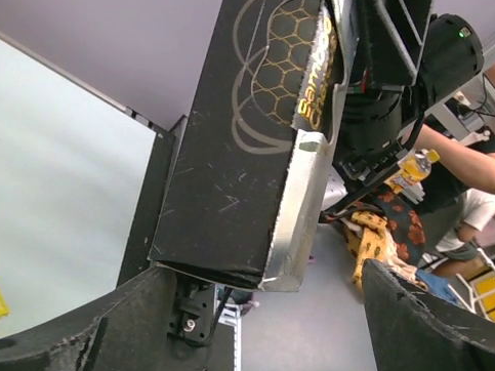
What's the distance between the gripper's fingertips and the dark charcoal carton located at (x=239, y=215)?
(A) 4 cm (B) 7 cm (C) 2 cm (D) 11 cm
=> (A)
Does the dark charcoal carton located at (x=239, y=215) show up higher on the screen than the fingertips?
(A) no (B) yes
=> (B)
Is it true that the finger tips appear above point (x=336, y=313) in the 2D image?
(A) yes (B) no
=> (A)
